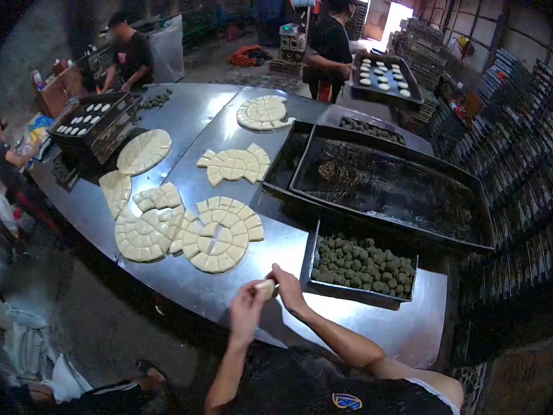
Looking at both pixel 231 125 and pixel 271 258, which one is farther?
pixel 231 125

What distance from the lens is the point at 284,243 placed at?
677 mm

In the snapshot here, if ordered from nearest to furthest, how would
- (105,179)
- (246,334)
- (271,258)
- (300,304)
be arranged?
(246,334), (300,304), (271,258), (105,179)

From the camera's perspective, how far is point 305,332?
0.537 meters

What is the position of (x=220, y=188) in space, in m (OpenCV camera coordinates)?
(-0.210, -0.070, 0.775)

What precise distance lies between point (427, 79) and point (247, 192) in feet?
10.996

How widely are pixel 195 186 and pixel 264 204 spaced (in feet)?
0.933

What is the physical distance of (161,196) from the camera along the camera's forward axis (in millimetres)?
743

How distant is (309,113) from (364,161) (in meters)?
0.477

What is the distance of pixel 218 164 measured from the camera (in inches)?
32.28

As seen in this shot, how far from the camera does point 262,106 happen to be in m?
1.056

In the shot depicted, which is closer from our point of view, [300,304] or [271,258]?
[300,304]

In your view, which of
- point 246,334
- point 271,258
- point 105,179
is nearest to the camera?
point 246,334

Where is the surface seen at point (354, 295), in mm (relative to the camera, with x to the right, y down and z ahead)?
(223, 254, 548)

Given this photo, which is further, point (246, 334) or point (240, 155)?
point (240, 155)

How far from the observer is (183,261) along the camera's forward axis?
0.621 m

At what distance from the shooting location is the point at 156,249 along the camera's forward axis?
62.9 centimetres

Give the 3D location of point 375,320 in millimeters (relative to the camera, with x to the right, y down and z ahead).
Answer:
(300, 341, 529)

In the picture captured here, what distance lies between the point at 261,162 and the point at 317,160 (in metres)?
0.221

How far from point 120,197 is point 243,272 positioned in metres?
0.632

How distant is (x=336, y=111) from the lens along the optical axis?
108.2cm

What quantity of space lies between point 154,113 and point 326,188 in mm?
1146

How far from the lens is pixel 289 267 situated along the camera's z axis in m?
0.636
